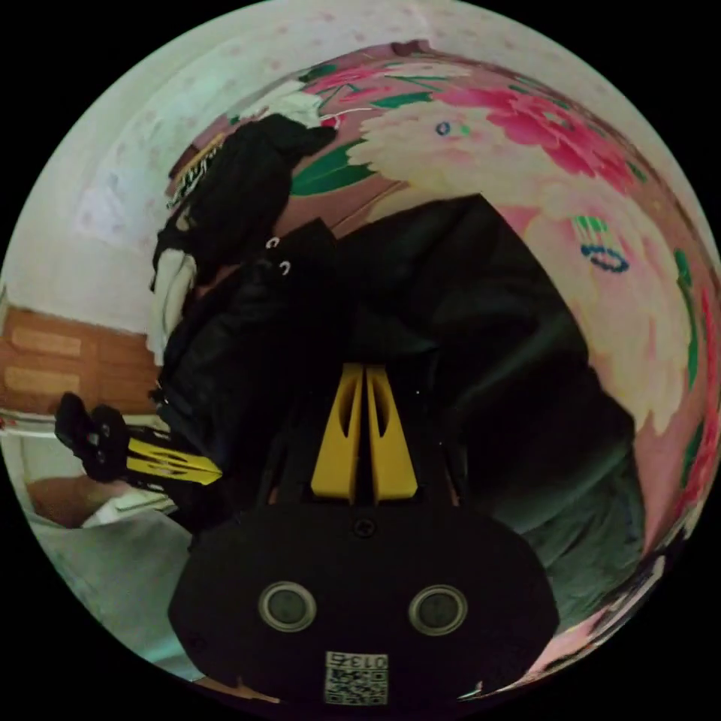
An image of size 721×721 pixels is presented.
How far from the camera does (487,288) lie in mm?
113

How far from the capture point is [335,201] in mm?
206

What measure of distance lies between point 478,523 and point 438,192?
271 millimetres

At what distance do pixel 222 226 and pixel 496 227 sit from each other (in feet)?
1.181

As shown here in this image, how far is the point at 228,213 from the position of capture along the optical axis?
0.784ft

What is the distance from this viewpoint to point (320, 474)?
0.063 meters

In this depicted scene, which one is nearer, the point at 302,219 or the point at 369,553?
the point at 369,553

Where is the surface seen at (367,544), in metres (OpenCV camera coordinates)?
(0.001, 0.043, 0.040)

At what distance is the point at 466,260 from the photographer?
12.1 cm

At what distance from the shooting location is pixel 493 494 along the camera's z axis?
0.090 m

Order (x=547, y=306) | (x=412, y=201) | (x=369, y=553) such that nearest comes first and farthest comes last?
(x=369, y=553) → (x=547, y=306) → (x=412, y=201)

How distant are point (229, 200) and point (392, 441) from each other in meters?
0.410

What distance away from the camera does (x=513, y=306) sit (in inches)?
4.22

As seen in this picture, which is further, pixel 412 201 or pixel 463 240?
pixel 412 201

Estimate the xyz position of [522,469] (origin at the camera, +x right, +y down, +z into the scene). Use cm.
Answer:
(8.9, 5.7, 8.8)

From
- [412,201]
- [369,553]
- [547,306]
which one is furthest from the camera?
[412,201]

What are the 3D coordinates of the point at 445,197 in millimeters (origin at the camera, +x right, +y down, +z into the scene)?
(89, -180, 171)

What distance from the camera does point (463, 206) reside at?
5.10 inches

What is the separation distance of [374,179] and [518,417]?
28.6 cm

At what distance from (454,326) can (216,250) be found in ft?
1.097

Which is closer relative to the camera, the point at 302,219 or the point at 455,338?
the point at 455,338

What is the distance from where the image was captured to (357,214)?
195 mm

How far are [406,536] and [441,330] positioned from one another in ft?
0.361
